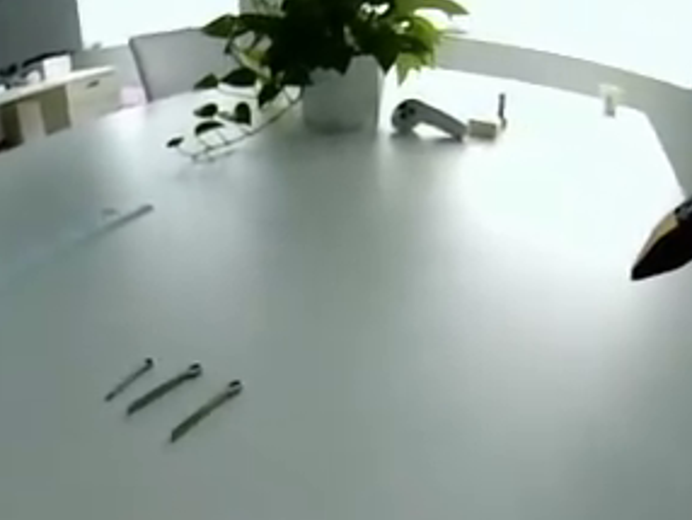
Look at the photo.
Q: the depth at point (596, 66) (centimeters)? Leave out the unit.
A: 201.9
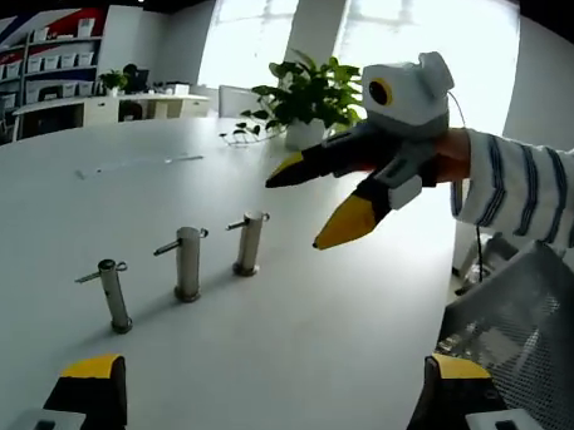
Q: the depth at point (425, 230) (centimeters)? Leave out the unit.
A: 53.9
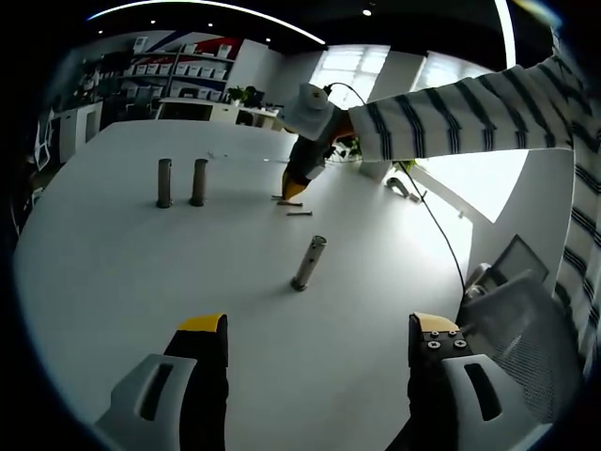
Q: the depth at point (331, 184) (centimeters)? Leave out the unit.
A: 54.2
